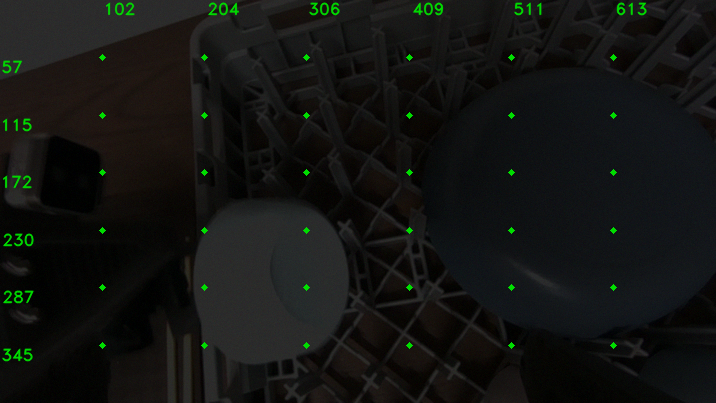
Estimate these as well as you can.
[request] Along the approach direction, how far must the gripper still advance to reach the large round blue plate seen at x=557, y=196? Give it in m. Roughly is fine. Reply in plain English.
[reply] 0.17 m.
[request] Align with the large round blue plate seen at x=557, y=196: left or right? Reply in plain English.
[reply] For the large round blue plate seen at x=557, y=196, it's right.
